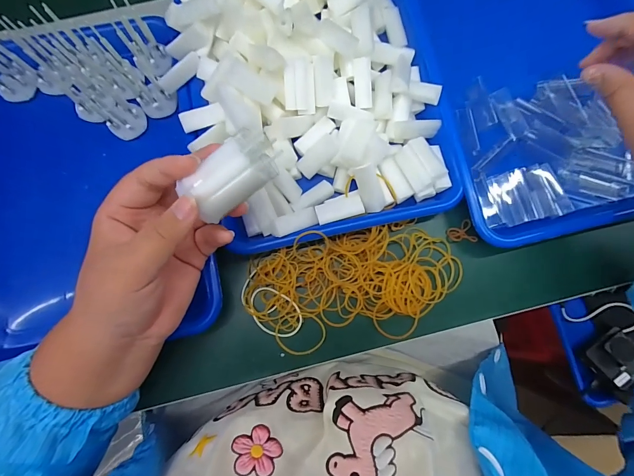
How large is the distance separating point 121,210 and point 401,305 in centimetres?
24.8

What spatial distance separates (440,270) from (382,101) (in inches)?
7.06

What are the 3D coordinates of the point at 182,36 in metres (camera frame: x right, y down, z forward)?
(-0.129, -0.193, 0.306)

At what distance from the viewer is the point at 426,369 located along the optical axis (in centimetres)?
41.8

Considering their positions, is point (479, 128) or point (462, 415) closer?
point (462, 415)

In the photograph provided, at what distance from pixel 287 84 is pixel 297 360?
0.26 m

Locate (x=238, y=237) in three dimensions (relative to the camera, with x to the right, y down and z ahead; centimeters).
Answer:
(-7.7, 0.0, 31.5)

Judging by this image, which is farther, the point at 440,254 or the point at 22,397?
the point at 440,254

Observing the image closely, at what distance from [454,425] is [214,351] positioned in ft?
0.72

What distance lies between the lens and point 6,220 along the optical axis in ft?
1.13

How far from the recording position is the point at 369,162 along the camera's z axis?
11.91 inches

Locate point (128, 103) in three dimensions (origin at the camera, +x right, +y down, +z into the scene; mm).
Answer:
(-190, -135, 323)

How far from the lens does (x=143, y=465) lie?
0.788 feet

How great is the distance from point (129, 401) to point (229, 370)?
8.4 cm

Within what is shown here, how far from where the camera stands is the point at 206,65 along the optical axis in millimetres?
299

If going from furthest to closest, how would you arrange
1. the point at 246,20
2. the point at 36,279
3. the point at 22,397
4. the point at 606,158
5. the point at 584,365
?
the point at 584,365 → the point at 36,279 → the point at 606,158 → the point at 246,20 → the point at 22,397

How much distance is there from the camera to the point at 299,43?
306 millimetres

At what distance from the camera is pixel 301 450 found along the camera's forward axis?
240mm

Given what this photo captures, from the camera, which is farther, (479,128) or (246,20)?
(479,128)

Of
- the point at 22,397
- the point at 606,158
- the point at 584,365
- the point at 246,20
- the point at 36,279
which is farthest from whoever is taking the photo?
the point at 584,365

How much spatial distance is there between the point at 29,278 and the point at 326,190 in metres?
0.36

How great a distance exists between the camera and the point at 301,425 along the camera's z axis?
0.26 m

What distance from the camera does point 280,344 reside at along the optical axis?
314mm
